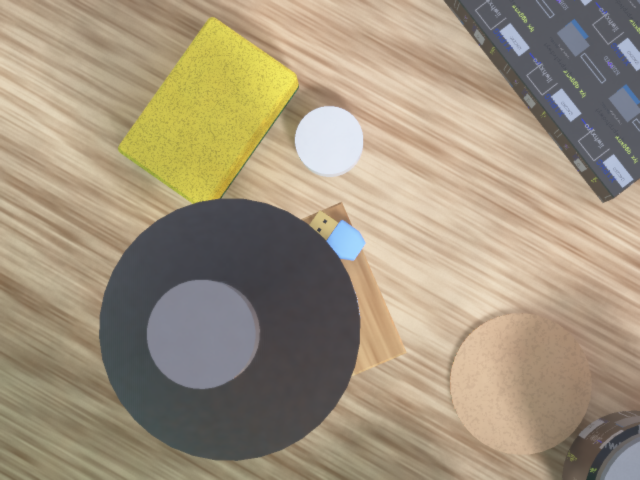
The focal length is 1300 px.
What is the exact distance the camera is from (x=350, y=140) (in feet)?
2.718

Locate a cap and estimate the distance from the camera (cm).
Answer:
[329, 141], 82.9 cm

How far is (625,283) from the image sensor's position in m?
0.838

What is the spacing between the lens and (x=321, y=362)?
16.36 inches

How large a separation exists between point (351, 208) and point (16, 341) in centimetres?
23.4

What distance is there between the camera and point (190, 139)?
2.669ft

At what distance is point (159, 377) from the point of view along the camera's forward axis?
1.300 ft

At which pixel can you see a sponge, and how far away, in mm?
(210, 114), 814 mm

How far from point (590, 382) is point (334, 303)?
1.468 ft

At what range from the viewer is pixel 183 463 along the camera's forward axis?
84.1 cm

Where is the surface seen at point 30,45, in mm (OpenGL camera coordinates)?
(-190, 128, -857)

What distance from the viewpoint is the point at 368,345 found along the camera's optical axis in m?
0.667

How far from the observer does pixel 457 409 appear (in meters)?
0.833

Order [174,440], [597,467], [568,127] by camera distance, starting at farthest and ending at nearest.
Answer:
[568,127]
[597,467]
[174,440]

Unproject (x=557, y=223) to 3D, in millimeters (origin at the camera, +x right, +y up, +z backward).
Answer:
(153, 11, -841)

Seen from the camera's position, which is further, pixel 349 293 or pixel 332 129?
pixel 332 129

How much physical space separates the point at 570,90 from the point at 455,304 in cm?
15.4

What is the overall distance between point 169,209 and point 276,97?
105 mm

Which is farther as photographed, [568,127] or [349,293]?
[568,127]
